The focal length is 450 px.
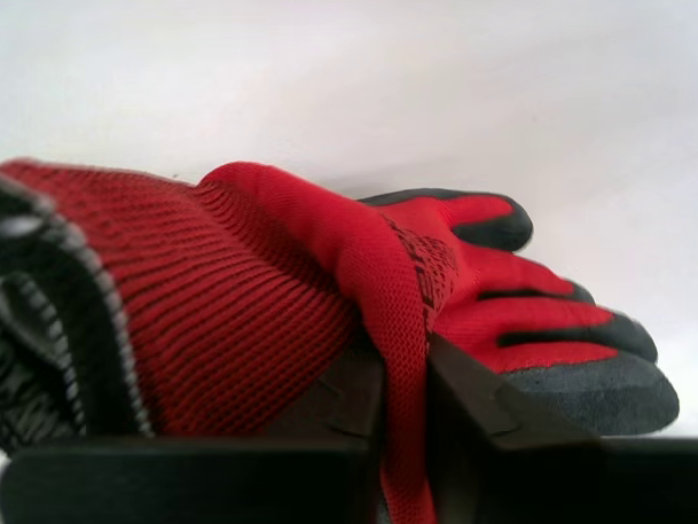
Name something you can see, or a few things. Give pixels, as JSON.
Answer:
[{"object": "red glove", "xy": [319, 302]}]

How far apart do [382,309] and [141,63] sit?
0.324 metres

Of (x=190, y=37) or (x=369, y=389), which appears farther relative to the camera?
(x=190, y=37)

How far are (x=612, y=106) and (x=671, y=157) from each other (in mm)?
66

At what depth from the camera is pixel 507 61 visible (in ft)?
1.225

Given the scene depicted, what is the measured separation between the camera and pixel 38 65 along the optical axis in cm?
31.4

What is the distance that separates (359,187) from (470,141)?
9.9 cm

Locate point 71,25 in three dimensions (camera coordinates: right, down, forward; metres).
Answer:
(-0.200, -0.171, 0.324)

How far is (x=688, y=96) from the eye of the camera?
1.283 feet

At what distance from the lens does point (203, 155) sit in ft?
1.051

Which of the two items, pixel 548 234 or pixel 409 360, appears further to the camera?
pixel 548 234

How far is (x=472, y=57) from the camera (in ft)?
1.211

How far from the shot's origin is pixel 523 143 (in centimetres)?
35.9

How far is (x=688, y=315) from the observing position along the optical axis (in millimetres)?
353

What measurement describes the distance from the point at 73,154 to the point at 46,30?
0.315 feet

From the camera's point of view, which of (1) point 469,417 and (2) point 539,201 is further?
(2) point 539,201

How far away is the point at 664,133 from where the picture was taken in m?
0.379

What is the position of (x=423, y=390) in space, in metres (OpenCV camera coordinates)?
(0.014, 0.024, 0.084)
